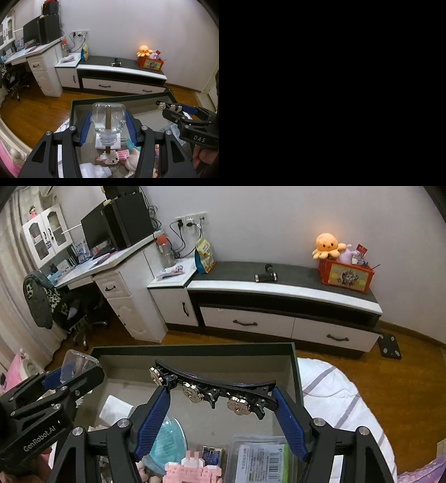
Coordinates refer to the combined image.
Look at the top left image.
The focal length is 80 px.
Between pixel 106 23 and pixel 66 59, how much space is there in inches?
27.41

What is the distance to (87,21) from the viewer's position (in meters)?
0.804

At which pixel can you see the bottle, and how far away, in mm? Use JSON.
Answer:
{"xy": [108, 120], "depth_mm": 108}

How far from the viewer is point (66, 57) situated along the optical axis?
1012 millimetres

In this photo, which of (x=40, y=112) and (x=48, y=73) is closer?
(x=48, y=73)

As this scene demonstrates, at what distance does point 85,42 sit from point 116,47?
17.29 inches

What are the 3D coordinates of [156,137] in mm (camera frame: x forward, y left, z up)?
(62, -47, -46)

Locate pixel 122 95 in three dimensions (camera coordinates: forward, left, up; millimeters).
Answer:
(1196, -222, -70)

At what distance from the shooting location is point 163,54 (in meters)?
1.039

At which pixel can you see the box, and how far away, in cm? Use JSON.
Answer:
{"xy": [72, 109], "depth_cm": 16.1}

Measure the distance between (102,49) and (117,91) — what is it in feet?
2.099

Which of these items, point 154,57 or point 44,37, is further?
point 154,57

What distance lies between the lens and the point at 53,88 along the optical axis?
956mm

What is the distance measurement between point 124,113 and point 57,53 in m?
1.141

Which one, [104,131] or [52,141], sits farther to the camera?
[104,131]

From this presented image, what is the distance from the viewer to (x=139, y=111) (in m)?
0.222

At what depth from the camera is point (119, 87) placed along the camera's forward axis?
1099 millimetres

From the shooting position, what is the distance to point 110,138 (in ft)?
0.311

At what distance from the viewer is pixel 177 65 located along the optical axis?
1.109 metres
